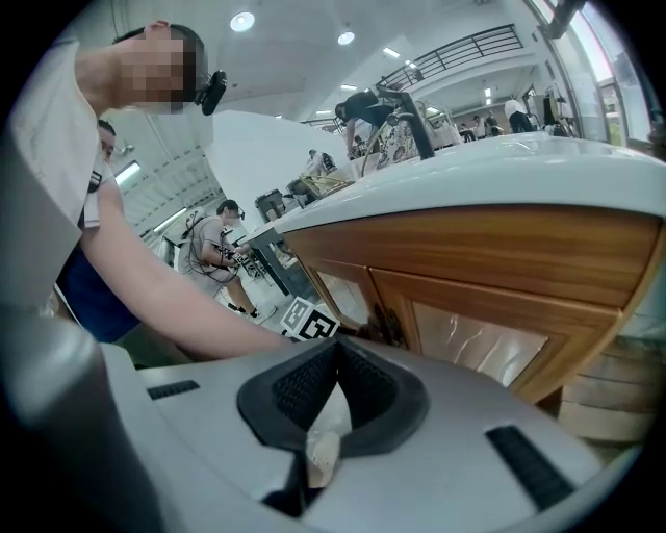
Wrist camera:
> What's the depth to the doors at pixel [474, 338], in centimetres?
14.6 cm, roughly.
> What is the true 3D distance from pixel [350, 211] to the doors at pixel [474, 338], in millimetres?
217 mm
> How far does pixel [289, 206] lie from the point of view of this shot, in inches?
Approximately 91.9 in.
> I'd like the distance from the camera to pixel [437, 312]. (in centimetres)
The depth is 17.1 cm.
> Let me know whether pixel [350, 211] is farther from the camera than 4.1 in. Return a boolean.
true
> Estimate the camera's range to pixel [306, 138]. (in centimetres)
Somewhere near 352.9 cm.
